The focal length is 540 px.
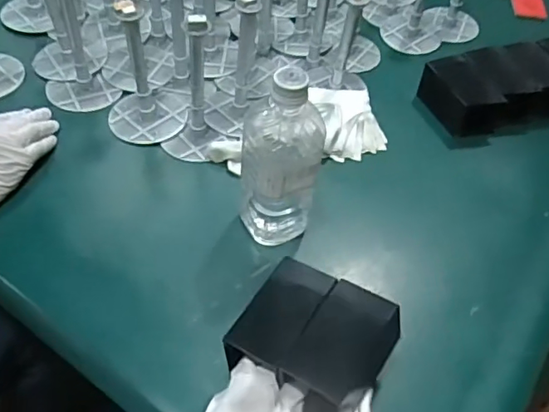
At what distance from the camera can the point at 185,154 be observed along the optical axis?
0.64 m

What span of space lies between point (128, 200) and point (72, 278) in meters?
0.13

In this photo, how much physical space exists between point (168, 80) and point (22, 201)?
246 mm

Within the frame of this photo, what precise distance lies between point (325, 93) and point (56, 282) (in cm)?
40.4

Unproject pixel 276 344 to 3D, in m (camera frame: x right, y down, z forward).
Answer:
(0.002, 0.113, 0.441)

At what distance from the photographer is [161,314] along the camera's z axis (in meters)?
0.51

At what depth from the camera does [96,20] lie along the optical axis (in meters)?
0.79

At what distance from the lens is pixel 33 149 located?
59.9 centimetres

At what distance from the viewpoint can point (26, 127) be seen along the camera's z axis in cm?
59.8

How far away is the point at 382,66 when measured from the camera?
2.623 ft

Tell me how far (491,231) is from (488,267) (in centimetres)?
5.2

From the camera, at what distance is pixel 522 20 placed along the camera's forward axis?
90.7cm

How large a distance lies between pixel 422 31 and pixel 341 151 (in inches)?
12.25

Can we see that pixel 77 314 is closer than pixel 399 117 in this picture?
Yes

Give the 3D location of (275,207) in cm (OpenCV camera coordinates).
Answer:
(0.1, 0.1, 56.3)

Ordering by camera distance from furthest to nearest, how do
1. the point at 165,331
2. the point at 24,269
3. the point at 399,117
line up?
1. the point at 399,117
2. the point at 24,269
3. the point at 165,331

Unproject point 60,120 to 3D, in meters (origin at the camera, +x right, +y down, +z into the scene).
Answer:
(-0.265, -0.106, 0.673)

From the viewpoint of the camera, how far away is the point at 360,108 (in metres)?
0.72

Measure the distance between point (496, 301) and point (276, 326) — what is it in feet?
0.83

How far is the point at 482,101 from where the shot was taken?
2.202 feet

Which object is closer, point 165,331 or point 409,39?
point 165,331

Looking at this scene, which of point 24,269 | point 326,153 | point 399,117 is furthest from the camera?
point 399,117

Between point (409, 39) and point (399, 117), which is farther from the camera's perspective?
point (409, 39)
